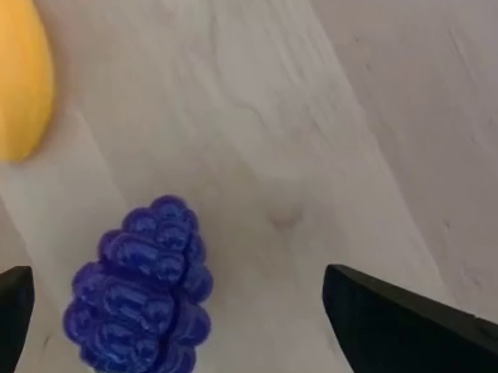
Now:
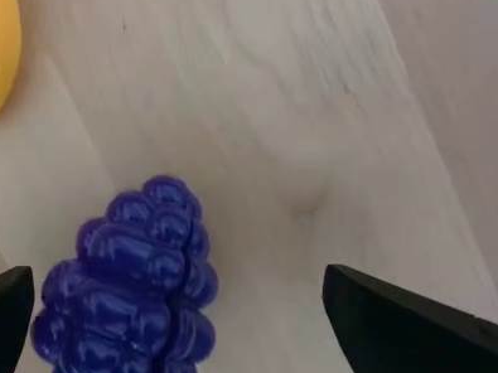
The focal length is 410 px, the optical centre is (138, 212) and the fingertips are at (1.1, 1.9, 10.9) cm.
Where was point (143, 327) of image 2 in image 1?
[152, 312]
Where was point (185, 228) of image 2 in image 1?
[185, 236]
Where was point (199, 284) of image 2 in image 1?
[197, 280]
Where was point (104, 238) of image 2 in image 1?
[120, 245]
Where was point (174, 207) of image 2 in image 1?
[176, 220]
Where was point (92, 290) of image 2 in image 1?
[112, 284]
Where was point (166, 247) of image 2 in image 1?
[170, 251]
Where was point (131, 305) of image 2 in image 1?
[142, 295]
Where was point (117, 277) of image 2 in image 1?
[132, 274]
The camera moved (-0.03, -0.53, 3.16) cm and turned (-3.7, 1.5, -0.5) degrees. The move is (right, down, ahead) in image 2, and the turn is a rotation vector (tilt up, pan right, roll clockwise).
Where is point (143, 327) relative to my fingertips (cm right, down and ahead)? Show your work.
Same point in image 1: (152, 312)
Lens distortion: small
Without the rotation = (152, 312) rotated by (3.7, -1.5, 0.5) degrees = (140, 284)
Shift in y = 284 − 327 = -43 px
Pixels from centre = 284 − 212 = 72 px
Depth = (focal length × move down − pixels from centre × move ahead) / shift = (410 × (-0.53) − 72 × 3.16) / (-43) = (-217.3 − 227.52) / (-43) = -444.82 / (-43) = 10.3 cm
Right of the camera = (x − centre x) × depth / focal length = (143 − 138) × 10.3 / 410 = 0.1 cm
Down from the camera = (y − centre y) × depth / focal length = (327 − 212) × 10.3 / 410 = 2.9 cm
Offset = (right, down, depth) − fingertips = (0.1, 2.9, 10.3) − (1.1, 1.9, 10.9) = (-1.0, 1.0, -0.6) cm
Is that point where the fingertips would close? yes
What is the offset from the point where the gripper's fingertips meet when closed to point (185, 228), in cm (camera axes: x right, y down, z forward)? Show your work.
Same point in image 1: (185, 236)
Lens distortion: small
Without the rotation = (185, 236) rotated by (3.7, -1.5, 0.5) degrees = (174, 210)
Shift in y = 210 − 228 = -18 px
Pixels from centre = 210 − 212 = -2 px
Depth = (focal length × move down − pixels from centre × move ahead) / shift = (410 × (-0.53) − (-2) × 3.16) / (-18) = (-217.3 − (-6.32)) / (-18) = -210.98 / (-18) = 11.7 cm
Right of the camera = (x − centre x) × depth / focal length = (185 − 138) × 11.7 / 410 = 1.3 cm
Down from the camera = (y − centre y) × depth / focal length = (228 − 212) × 11.7 / 410 = 0.5 cm
Offset = (right, down, depth) − fingertips = (1.3, 0.5, 11.7) − (1.1, 1.9, 10.9) = (0.2, -1.4, 0.8) cm
Is that point where the fingertips would close? maybe
